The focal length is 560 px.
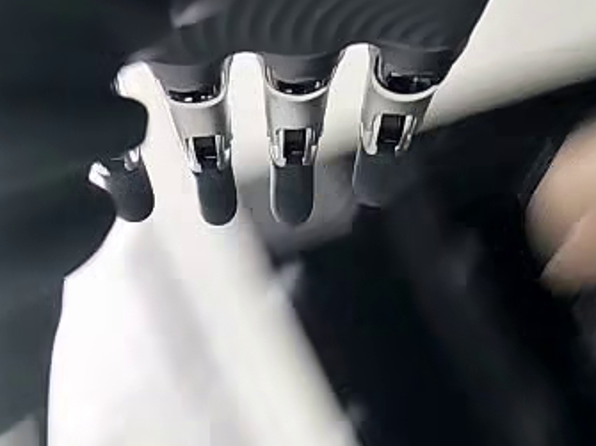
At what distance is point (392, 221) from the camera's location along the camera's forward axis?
35.7cm

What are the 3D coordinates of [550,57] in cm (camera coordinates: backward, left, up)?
(-39.5, -16.6, 10.8)

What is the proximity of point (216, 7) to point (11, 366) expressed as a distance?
0.05 m

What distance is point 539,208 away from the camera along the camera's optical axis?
1.240ft

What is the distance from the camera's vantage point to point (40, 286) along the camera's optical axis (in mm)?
59

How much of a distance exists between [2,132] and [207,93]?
0.269ft

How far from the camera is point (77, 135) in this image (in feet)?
0.18

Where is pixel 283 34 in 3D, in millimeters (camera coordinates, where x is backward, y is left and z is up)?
(-84, 2, 27)

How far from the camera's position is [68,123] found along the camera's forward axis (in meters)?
0.05

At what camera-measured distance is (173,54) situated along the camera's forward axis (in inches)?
3.37

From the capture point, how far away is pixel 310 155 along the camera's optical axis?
0.15 m

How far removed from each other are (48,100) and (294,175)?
4.21 inches

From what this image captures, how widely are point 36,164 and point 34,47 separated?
0.01 meters

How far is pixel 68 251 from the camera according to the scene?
61 mm

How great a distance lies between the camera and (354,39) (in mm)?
88

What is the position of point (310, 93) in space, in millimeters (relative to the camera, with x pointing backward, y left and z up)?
(-130, -3, 29)
